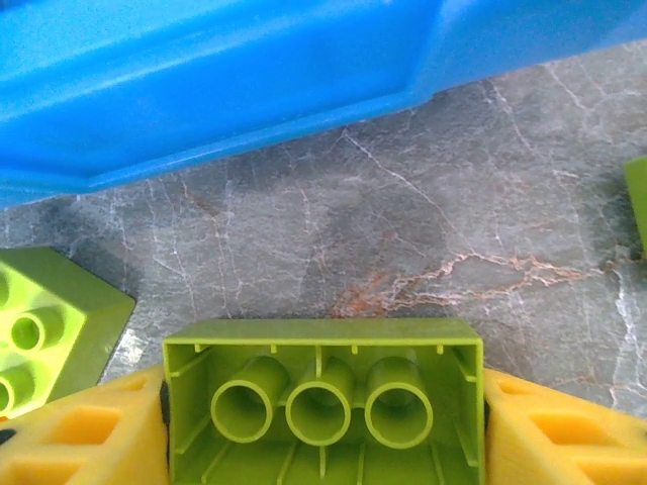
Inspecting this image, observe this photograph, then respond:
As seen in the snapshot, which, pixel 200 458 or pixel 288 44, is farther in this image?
pixel 200 458

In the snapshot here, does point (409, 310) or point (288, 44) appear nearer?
point (288, 44)

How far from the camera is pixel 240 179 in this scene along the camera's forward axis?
0.336 feet

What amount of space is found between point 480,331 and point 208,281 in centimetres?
7.0

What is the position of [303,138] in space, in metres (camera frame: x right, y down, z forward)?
(-0.006, -0.025, 0.100)

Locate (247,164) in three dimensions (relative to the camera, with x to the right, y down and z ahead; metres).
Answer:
(-0.021, -0.019, 0.102)

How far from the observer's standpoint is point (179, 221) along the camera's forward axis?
105mm

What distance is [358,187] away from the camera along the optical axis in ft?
0.32

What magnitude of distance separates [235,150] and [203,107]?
18 mm

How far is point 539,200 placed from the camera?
9.3 centimetres

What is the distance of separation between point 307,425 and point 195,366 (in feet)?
0.10

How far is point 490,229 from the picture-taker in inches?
3.71

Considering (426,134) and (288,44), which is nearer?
(288,44)

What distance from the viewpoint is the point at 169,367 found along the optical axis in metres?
0.08

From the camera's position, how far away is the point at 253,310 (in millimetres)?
103

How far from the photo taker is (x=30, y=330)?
0.09 meters

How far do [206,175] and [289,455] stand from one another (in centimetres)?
7.0
